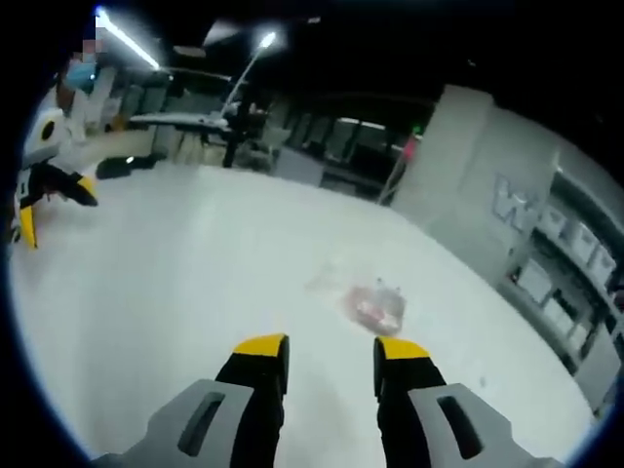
(1) nearer the camera? the spot at pixel column 245, row 352 or the spot at pixel column 406, row 313
Reply in plain English.
Solution: The spot at pixel column 245, row 352 is closer.
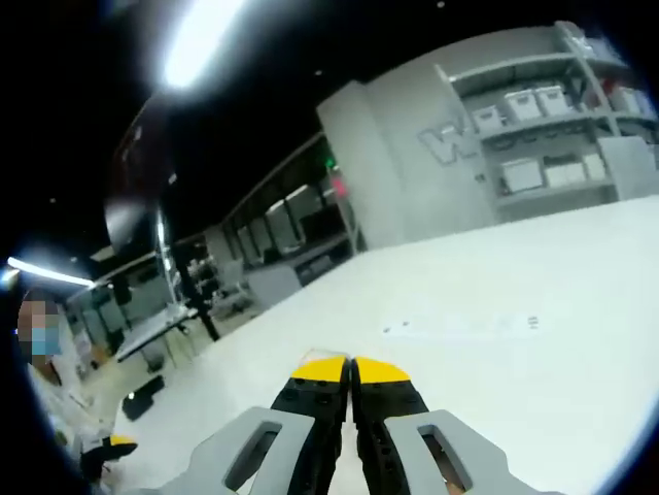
(2) nearer the camera? the spot at pixel column 515, row 314 or the spot at pixel column 274, row 392
Reply in plain English.
Solution: The spot at pixel column 515, row 314 is closer.
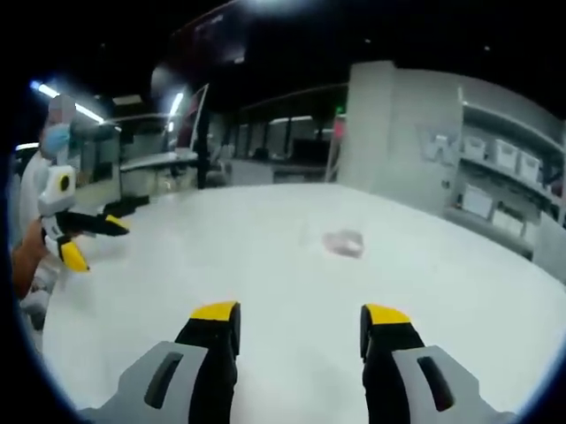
(3) nearer the camera? the spot at pixel column 424, row 278 or the spot at pixel column 173, row 206
Reply in plain English.
Solution: The spot at pixel column 424, row 278 is closer.
